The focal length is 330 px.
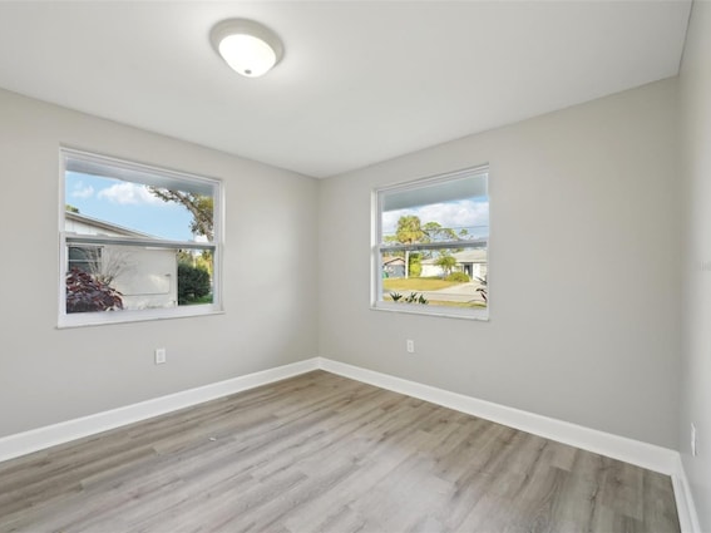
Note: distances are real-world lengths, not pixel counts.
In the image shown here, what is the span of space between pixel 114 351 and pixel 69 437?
636 millimetres

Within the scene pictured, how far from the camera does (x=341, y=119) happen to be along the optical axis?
2.66 m

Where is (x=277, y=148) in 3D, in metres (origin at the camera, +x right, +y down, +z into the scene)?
(-0.79, -1.18, 3.24)

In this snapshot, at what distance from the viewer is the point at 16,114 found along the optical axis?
2133mm

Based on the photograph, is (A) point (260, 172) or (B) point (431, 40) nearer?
(B) point (431, 40)

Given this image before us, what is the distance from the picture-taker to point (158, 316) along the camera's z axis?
2.82 m

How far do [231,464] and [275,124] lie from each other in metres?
2.57

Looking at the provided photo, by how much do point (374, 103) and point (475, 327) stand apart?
2054mm

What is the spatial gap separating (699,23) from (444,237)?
6.75 ft

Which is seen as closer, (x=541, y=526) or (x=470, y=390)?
(x=541, y=526)

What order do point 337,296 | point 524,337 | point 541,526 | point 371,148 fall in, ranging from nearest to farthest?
point 541,526
point 524,337
point 371,148
point 337,296

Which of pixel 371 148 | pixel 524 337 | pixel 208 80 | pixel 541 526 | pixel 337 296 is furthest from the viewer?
pixel 337 296

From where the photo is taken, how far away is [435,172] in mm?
3252

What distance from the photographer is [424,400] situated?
3224 millimetres

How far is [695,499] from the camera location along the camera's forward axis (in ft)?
5.29

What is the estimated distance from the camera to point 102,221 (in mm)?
2591

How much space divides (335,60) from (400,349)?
267 centimetres

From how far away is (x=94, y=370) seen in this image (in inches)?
96.0

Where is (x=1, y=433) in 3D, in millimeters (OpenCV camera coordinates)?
(-2352, 1108, 2043)

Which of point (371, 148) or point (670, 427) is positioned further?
point (371, 148)

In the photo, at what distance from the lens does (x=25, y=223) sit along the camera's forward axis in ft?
7.10

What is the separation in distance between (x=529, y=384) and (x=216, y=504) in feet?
7.70

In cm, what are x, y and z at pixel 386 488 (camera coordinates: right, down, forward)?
(18, 130, 192)
